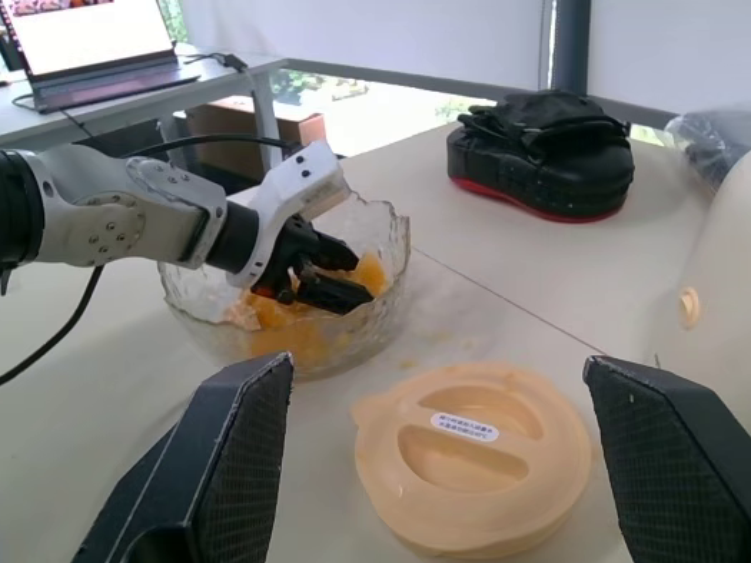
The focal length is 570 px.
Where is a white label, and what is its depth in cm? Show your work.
Pixel: (461, 426)
Endpoints: (432, 418), (497, 436)
Apparent size = sqrt((497 - 432)^2 + (436 - 418)^2) = 67 px
Physical size ≈ 3.7 cm
Depth = focal length * physical size / apparent size = 570 * 3.7 / 67 = 31.5 cm
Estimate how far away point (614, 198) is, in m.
0.565
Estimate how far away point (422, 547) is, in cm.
27.6
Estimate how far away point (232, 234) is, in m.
0.353
